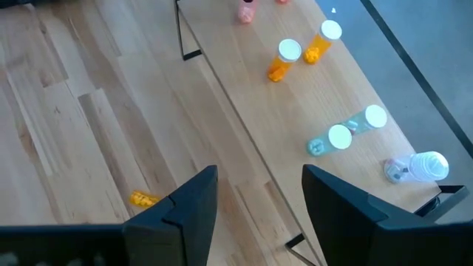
The Euclidean distance from the gripper fingertips to the pink white-capped bottle at <245, 11> is 29.3cm.
The sideways correction needed to align the end effector with the white cap at <338, 132> is 9.1cm to the right.
Along the tool axis, the white cap at <338, 132> sits beyond the tool tip by 13.8cm.
